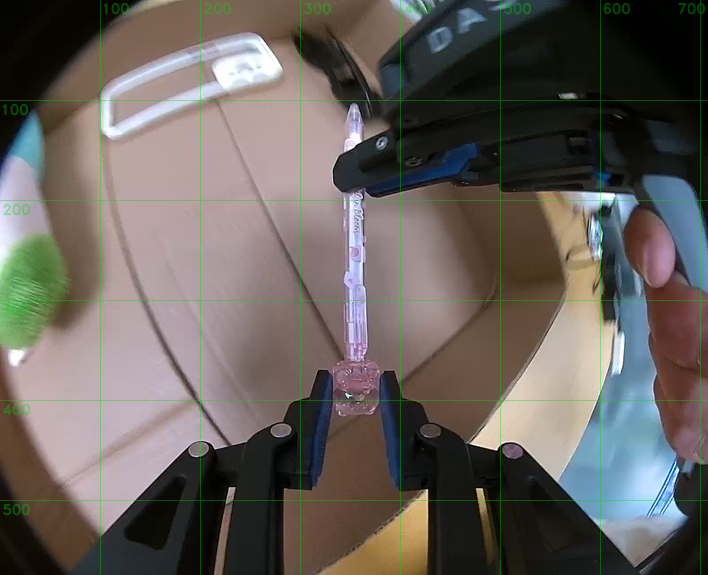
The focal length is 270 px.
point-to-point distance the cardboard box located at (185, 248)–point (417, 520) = 32.6 centimeters.
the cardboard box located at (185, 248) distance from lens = 16.4 centimeters.
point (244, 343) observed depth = 17.4 centimeters.
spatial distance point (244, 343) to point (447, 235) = 18.8 centimeters.
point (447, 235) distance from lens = 22.7 centimeters.
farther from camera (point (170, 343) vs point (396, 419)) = Point (170, 343).
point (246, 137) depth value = 18.0 centimeters.
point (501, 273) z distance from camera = 23.7 centimeters.
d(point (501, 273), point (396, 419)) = 21.2 centimeters.
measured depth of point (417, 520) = 20.7 centimeters.
